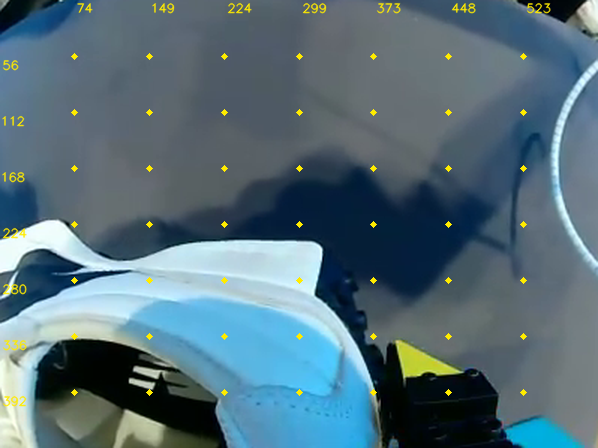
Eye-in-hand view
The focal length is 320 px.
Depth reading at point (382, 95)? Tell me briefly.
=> Depth: 31.3 centimeters.
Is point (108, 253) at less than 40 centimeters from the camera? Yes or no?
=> yes
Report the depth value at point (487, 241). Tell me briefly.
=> It's roughly 31.3 centimeters from the lens.
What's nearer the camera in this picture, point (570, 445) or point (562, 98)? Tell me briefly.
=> Point (570, 445), I think.
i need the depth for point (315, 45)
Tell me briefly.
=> Looks like 31.4 centimeters.
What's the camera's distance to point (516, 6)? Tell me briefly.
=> Its depth is about 30.8 centimeters.
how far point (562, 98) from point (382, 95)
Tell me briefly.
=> Around 28.3 centimeters, point to point.
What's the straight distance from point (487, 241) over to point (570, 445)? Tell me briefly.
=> Somewhere around 32.1 centimeters.
